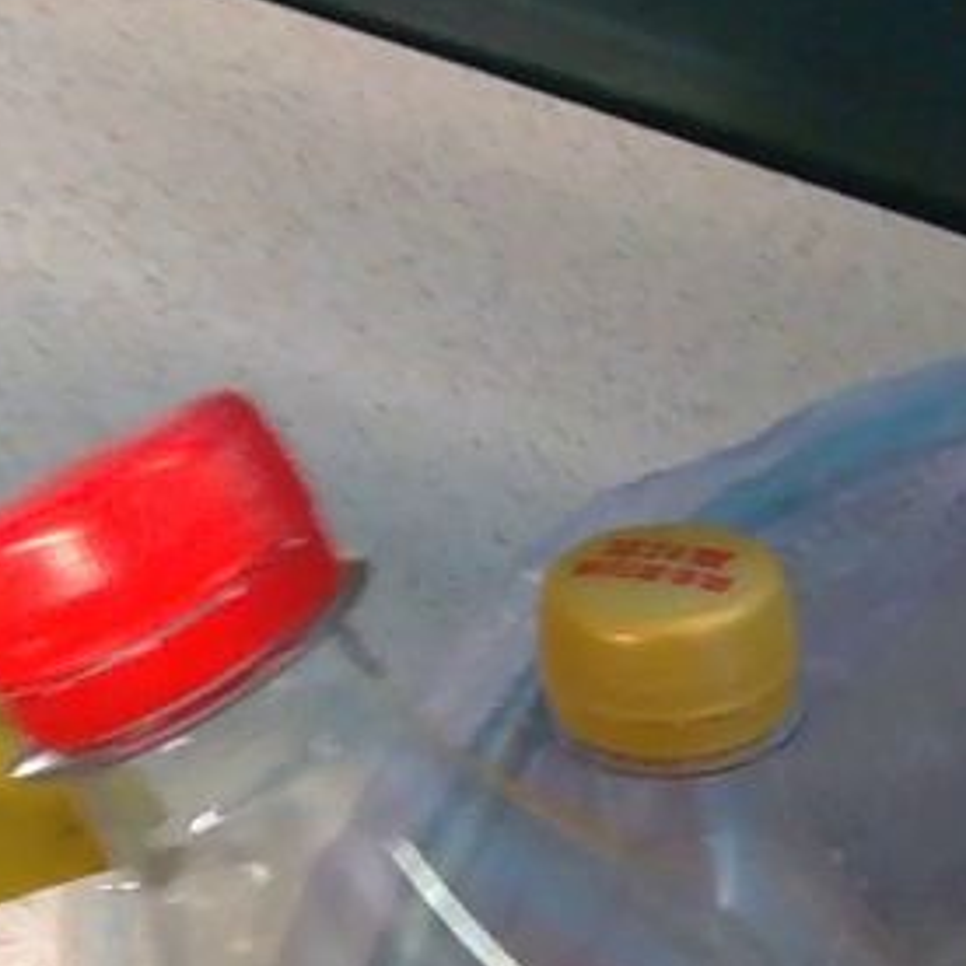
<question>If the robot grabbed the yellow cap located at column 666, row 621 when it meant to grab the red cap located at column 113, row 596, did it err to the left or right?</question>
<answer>right</answer>
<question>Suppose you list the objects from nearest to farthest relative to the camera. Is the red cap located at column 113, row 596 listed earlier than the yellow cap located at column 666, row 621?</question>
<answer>yes</answer>
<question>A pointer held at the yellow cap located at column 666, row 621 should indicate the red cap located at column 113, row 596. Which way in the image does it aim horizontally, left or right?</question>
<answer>left</answer>
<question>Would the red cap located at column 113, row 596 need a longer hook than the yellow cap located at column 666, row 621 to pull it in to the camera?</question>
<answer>no</answer>
